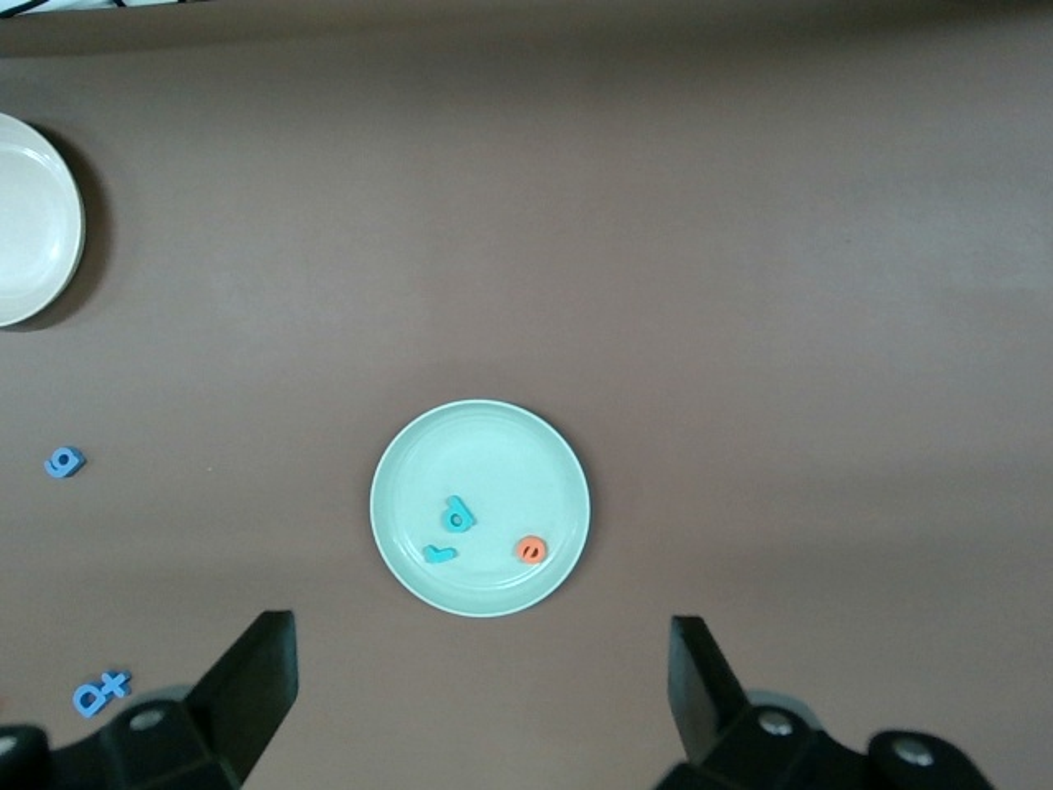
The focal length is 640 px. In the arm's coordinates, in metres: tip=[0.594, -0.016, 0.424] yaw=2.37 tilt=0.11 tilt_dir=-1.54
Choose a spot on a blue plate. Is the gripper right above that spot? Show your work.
Blue plate: at (477, 478)
Spot straight below the gripper: (550, 445)
Error right in the picture ≈ -0.067 m
Error up in the picture ≈ -0.032 m
Picture right, in the arm's axes = (cos(yaw), sin(yaw)) = (cos(2.37), sin(2.37)) = (-0.717, 0.697)
Picture up, in the arm's axes = (-sin(yaw), cos(yaw)) = (-0.697, -0.717)
Move = error right × picture right + error up × picture up = -0.067 × (-0.717, 0.697) + (-0.032) × (-0.697, -0.717) = (0.070, -0.024) m
Goal = tip + move = (0.594, -0.016) + (0.070, -0.024) = (0.664, -0.040) m
Distance to move = √(0.070² + (-0.024)²) = 0.074 m
Lined up (within 0.02 m)? 0.074 ≥ 0.02, so no
